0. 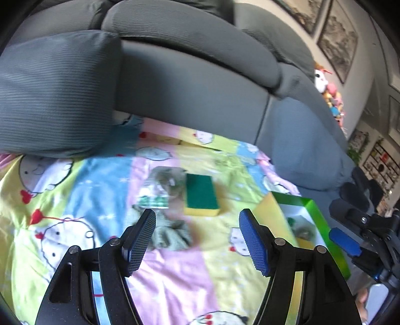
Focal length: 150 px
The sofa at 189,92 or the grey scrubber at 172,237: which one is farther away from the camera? Farther: the sofa
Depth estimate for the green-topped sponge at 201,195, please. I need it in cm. Approximately 29.2 centimetres.
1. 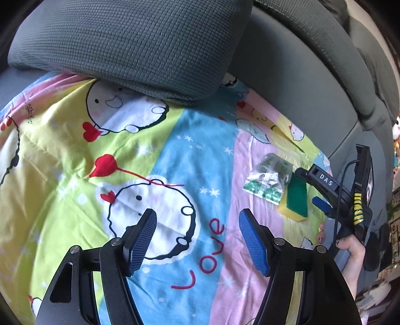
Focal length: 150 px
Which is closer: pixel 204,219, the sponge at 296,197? Pixel 204,219, it seems.
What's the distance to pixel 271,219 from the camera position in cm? Looks like 23.2 centimetres.
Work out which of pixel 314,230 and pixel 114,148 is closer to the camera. Pixel 114,148, by the look of it.
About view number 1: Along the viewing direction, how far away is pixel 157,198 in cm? 17.6 centimetres from the camera.
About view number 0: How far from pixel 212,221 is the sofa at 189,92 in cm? ~41.3 centimetres
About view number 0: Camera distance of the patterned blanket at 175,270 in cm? Close to 18.6 centimetres.
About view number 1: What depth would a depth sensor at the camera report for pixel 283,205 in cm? Maybe 23.8 centimetres.
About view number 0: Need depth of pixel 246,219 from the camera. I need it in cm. 9.9 centimetres or so.
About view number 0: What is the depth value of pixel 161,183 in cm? Estimated at 25.1 centimetres.
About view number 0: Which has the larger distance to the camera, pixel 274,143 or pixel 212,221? Pixel 274,143 is further away.
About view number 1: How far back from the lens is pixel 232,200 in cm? About 21.7 centimetres from the camera.
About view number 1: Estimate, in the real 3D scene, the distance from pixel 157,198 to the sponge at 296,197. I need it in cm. ~24.2 centimetres
